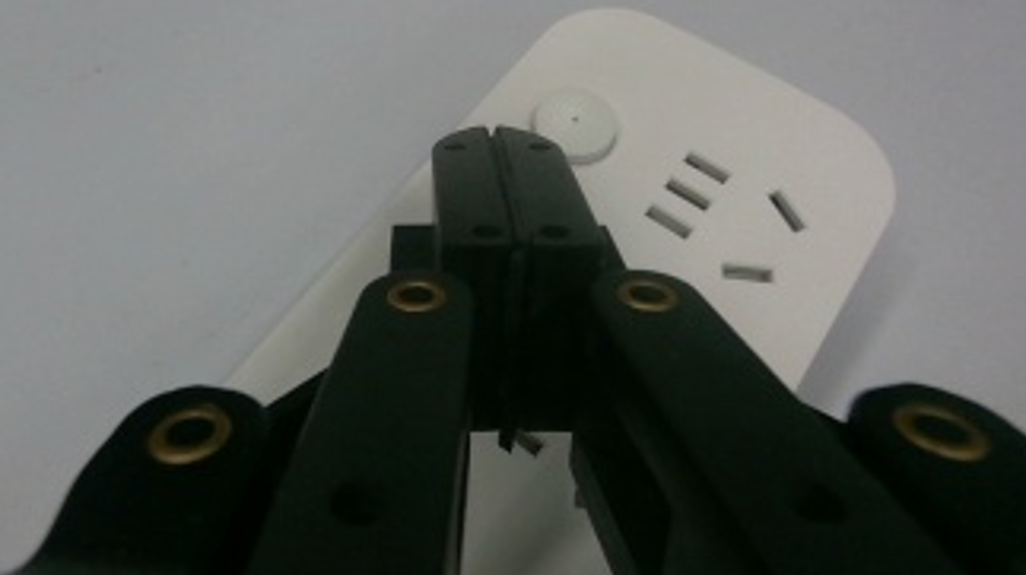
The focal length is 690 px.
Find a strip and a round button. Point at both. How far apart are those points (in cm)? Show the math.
Strip: at (738, 239), depth ≈ 11.1 cm
Round button: at (576, 125), depth ≈ 12.0 cm
Offset across the image ≈ 3.2 cm
Depth offset = 12.0 - 11.1 = 0.9 cm
Straight-line distance = sqrt(offset across the image^2 + depth offset^2) = sqrt(3.2^2 + 0.9^2) = 3.3 cm
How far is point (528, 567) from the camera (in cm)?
8.3
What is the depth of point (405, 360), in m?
0.067
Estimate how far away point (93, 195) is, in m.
0.155
